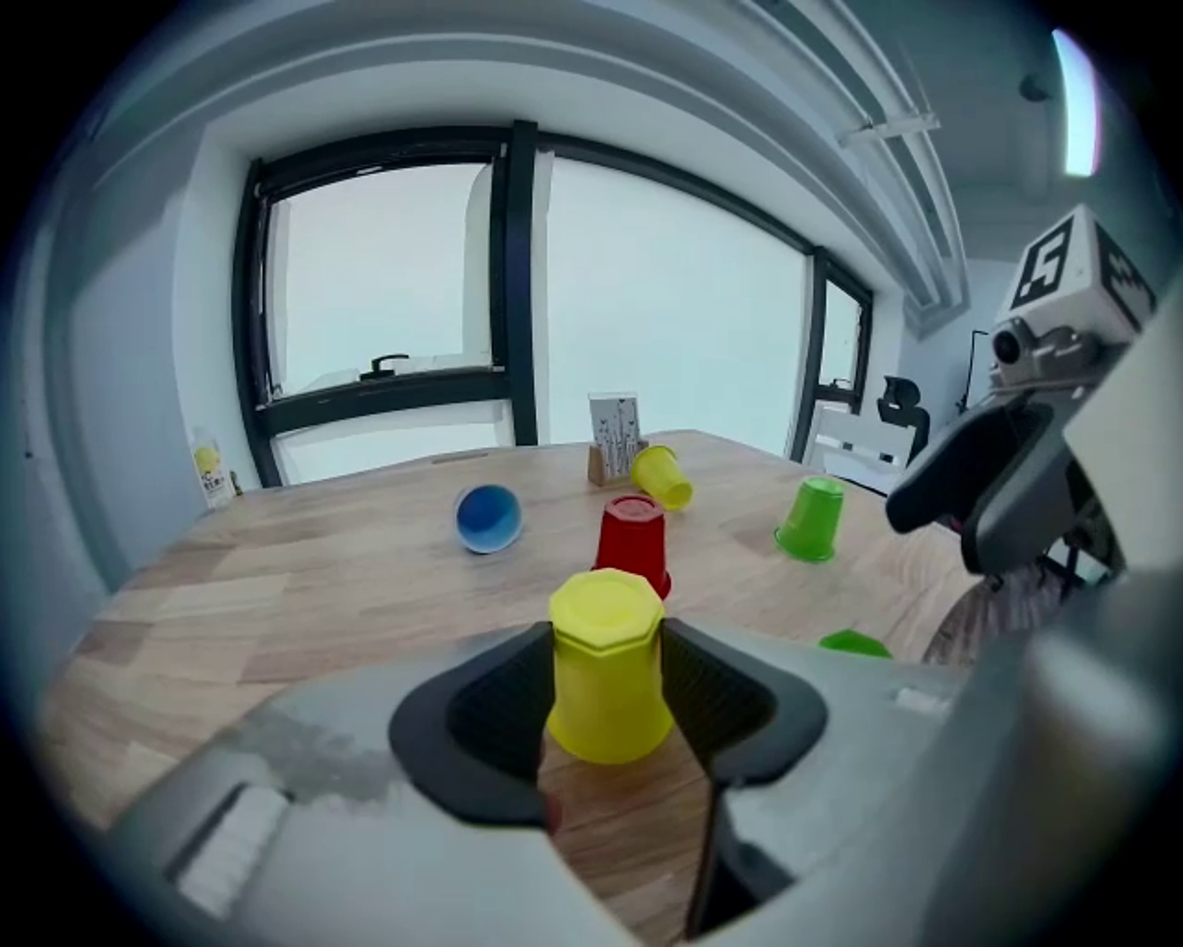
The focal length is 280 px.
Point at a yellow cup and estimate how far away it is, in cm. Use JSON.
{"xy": [658, 474], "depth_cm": 35.9}
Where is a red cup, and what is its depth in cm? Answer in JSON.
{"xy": [631, 528], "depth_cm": 19.6}
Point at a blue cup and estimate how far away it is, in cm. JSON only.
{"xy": [487, 511], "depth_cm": 28.9}
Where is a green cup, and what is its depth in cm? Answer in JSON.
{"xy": [806, 531], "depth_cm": 25.3}
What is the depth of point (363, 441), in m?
0.73
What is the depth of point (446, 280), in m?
0.70
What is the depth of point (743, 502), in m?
0.39
